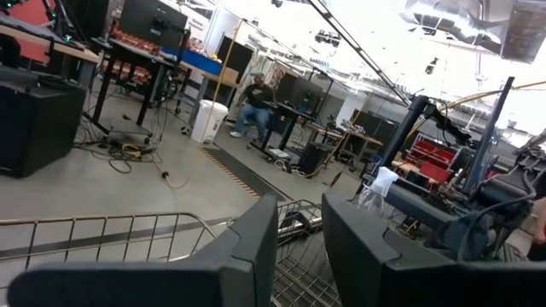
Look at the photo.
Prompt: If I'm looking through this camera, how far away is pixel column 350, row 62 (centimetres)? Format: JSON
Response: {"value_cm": 574}

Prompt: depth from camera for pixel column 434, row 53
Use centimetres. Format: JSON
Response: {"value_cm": 489}

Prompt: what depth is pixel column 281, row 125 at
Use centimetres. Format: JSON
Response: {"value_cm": 514}

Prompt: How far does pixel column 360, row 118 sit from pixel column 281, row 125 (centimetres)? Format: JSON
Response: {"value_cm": 180}

